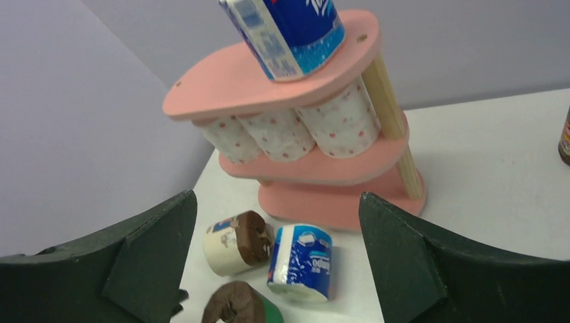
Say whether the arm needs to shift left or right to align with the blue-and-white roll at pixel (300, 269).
right
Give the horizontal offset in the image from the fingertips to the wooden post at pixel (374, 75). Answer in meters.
0.115 meters right
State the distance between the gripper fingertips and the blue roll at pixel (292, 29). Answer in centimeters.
21.2 centimeters
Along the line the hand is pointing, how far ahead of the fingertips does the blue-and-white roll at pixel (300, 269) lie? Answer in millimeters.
92 millimeters
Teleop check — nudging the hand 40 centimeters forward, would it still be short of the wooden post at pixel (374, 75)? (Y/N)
N
